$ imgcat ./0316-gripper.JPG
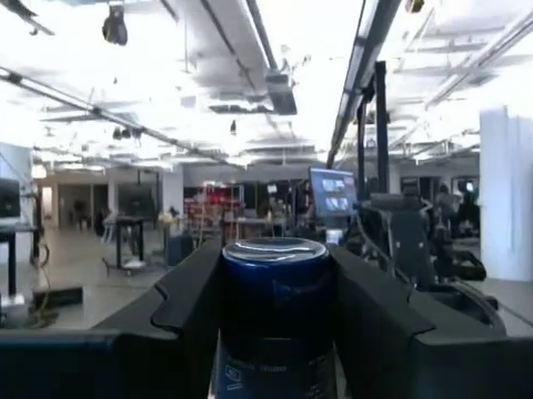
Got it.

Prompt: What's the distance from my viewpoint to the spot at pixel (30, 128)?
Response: 5.26 metres.

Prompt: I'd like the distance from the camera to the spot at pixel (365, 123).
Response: 3.38 metres.

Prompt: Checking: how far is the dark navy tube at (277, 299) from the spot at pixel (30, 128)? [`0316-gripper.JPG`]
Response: 6.43 metres.

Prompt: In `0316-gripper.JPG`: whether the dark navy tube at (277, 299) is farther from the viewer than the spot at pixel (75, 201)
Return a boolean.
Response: False

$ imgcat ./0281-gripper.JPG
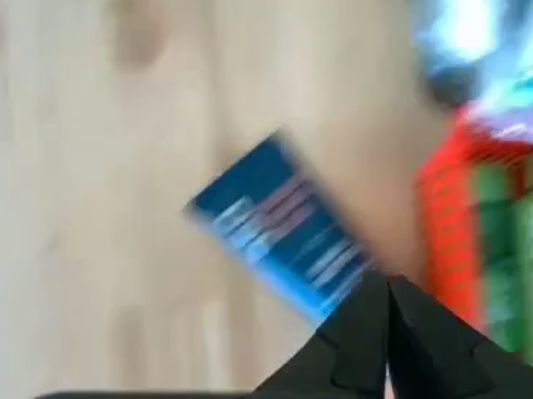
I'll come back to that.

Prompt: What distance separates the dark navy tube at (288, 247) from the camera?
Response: 0.18 metres.

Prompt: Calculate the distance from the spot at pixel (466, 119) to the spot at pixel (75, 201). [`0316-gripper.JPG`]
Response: 6.27 metres.

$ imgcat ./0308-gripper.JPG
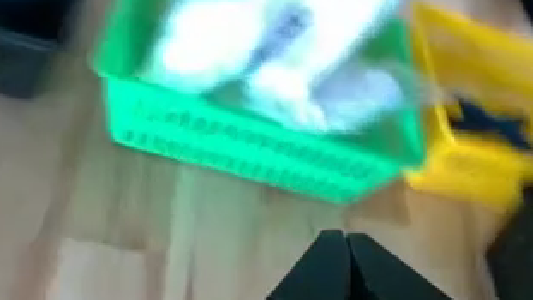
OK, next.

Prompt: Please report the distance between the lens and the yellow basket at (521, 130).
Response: 0.39 metres.

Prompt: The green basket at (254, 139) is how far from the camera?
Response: 0.25 metres.

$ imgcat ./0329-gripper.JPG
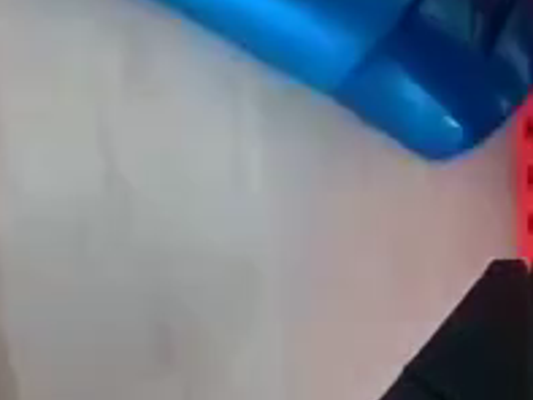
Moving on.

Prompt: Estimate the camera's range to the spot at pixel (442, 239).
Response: 0.13 metres.

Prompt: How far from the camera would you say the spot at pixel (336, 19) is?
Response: 0.09 metres.

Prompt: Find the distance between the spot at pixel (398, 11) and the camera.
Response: 0.09 metres.

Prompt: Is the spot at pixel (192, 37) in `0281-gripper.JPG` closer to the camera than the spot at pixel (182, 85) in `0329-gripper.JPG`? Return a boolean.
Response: False

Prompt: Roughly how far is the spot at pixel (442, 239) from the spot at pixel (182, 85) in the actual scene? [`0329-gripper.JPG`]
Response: 0.05 metres.

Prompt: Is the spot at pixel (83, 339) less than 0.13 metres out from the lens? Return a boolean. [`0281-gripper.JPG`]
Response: False

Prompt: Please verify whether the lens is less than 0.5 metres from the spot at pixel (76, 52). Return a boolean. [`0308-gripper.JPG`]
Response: True

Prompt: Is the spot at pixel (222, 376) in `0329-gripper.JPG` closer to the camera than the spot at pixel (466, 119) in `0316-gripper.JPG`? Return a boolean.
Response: True

